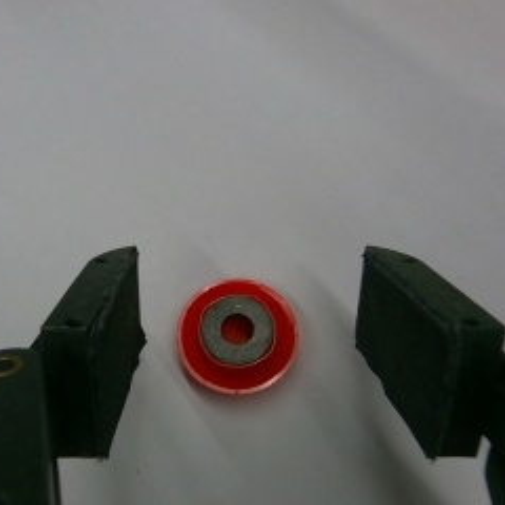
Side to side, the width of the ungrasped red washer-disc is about 28 millimetres.
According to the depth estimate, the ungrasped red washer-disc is 113 millimetres from the camera.
